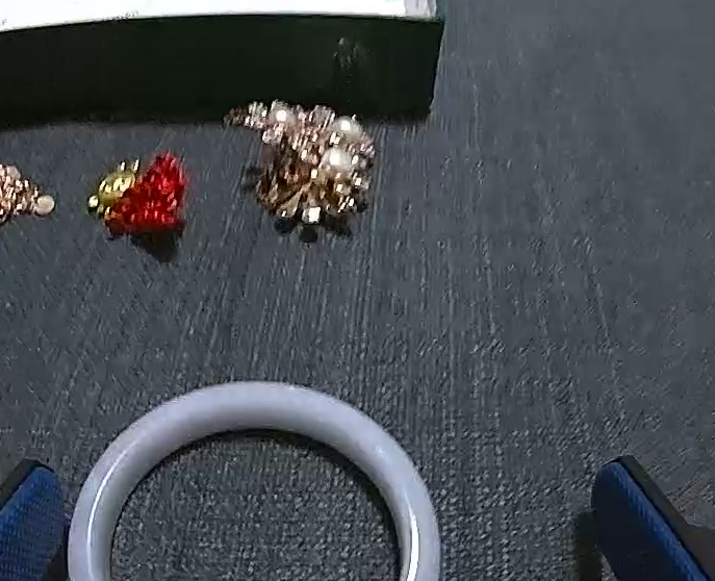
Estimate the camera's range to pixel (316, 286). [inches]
Approximately 6 inches

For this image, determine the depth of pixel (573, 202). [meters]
Approximately 0.19 meters

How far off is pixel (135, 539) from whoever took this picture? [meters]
Approximately 0.11 meters

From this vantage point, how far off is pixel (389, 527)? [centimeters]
Approximately 12 centimeters

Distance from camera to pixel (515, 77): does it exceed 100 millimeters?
Yes

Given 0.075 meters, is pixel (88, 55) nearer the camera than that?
No

